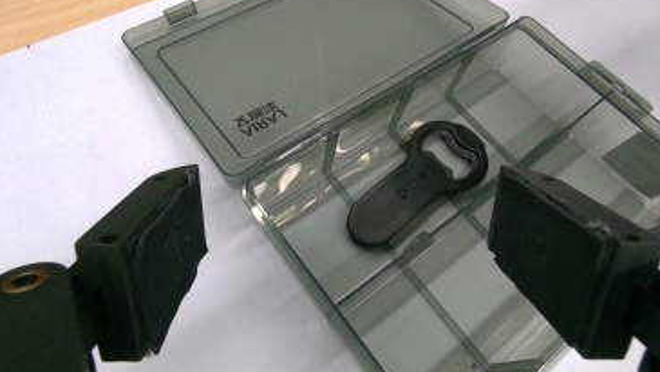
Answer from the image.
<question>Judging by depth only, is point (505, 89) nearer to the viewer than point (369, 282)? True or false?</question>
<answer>False</answer>
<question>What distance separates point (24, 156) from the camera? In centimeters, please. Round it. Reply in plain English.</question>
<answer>In this image, the depth of point (24, 156) is roughly 20 cm.</answer>
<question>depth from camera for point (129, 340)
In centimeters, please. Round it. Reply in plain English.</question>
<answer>From the viewpoint of this photo, point (129, 340) is 7 cm away.</answer>
